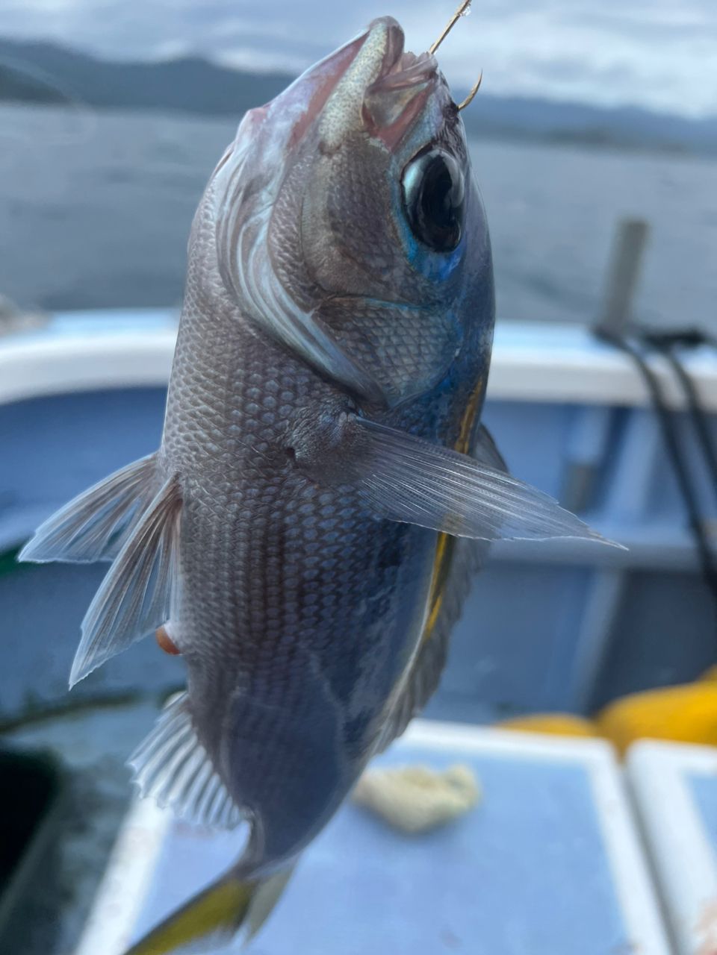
[request] Would a ruler show the metal rod on boat at pixel [622, 275] as wider than 0.33 ft?
1. No
2. Yes
[reply] 1.
[request] Need depth of the metal rod on boat at pixel [622, 275] from the camera.
1. 1.7 ft
2. 5.3 ft
3. 2.5 ft
4. 3.6 ft
[reply] 2.
